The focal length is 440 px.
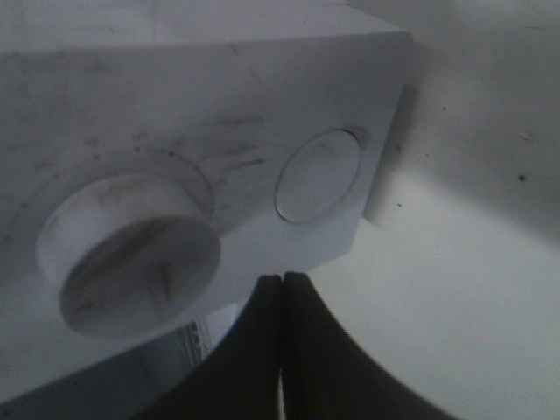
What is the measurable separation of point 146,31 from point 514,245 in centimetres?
12.5

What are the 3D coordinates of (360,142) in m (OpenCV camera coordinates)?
(0.026, -0.017, 0.141)

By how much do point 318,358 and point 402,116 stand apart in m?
0.112

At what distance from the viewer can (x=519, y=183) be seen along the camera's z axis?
13.5cm

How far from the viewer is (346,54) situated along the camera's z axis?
0.388ft

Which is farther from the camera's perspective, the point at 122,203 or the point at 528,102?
the point at 528,102

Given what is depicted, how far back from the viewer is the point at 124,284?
0.091 m

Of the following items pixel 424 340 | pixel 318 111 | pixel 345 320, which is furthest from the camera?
pixel 345 320

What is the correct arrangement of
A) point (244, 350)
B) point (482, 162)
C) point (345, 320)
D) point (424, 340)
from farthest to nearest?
point (345, 320) > point (424, 340) > point (482, 162) > point (244, 350)

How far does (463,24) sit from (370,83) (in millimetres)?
37

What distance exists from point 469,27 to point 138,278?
0.395 feet

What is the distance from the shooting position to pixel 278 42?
10.3cm

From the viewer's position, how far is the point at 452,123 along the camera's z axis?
0.149 meters

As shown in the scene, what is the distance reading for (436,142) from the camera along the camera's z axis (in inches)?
6.13

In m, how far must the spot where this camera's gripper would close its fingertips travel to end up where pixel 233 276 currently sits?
0.025

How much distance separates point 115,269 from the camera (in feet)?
0.289

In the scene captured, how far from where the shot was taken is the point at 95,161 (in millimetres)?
91

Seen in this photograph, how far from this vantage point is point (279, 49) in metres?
0.104

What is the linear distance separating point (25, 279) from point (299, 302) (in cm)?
6.0

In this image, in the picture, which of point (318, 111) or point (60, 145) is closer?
point (60, 145)

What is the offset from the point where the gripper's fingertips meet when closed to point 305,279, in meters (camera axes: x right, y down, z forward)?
(0.007, -0.009, -0.007)

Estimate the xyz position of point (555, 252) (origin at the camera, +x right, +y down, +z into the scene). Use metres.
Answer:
(0.082, 0.018, 0.132)

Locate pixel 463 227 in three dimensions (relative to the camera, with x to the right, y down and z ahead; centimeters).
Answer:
(6.5, 1.2, 15.5)

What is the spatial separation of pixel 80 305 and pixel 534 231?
0.128m

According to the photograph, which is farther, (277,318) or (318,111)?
(318,111)

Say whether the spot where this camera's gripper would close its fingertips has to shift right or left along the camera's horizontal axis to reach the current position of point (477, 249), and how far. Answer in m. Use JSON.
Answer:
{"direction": "right", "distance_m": 0.068}

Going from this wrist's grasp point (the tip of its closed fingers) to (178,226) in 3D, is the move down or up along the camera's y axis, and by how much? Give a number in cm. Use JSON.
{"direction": "up", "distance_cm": 2.4}
